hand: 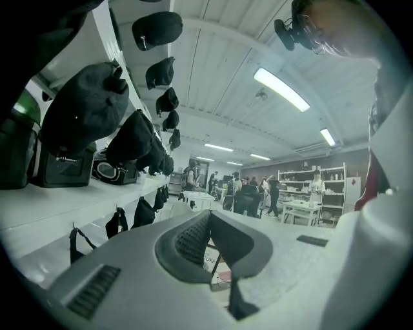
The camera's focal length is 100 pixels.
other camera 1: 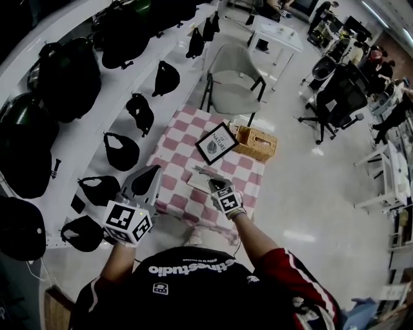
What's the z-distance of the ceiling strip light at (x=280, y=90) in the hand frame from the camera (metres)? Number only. 1.03
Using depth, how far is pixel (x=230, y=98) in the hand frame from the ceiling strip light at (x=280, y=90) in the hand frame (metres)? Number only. 1.06
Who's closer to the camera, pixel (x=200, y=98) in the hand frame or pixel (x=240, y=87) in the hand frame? pixel (x=240, y=87) in the hand frame
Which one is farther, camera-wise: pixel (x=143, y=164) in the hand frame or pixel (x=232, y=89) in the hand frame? pixel (x=232, y=89) in the hand frame
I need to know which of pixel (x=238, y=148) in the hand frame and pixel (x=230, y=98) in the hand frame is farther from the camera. pixel (x=238, y=148) in the hand frame
